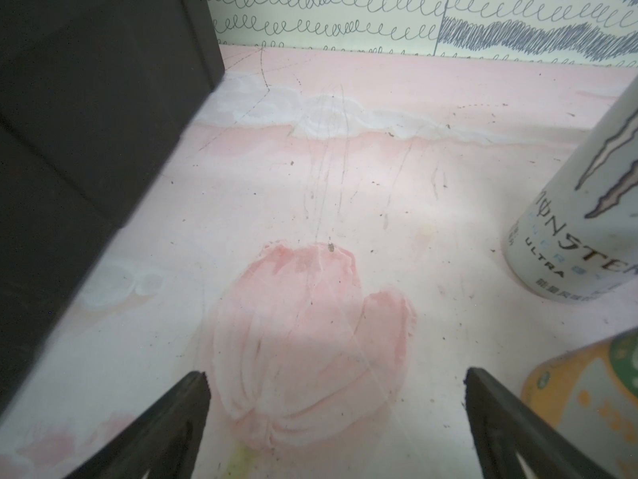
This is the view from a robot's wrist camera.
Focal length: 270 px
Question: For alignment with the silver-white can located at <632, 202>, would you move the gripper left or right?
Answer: Right, I think.

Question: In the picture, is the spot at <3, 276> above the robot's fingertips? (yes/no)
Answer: Yes.

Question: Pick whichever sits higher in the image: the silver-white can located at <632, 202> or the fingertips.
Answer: The silver-white can located at <632, 202> is higher in the image.

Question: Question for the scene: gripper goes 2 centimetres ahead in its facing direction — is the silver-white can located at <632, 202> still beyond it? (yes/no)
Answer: Yes

